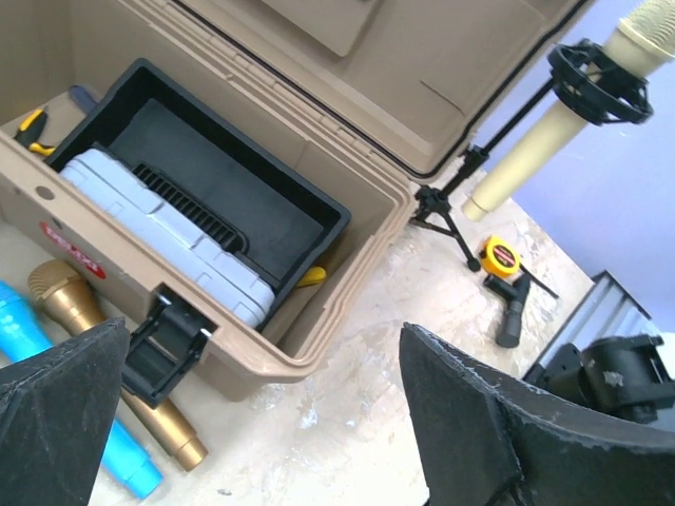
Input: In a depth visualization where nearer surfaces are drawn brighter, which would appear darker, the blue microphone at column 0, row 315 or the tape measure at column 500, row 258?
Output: The tape measure.
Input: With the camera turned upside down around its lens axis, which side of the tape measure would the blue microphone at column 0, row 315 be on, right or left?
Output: Right.
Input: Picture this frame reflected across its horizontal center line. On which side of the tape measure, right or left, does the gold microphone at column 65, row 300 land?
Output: Left.
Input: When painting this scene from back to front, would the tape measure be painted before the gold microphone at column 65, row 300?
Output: Yes.
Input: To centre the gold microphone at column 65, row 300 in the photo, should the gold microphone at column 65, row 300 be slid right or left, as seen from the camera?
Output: Right.
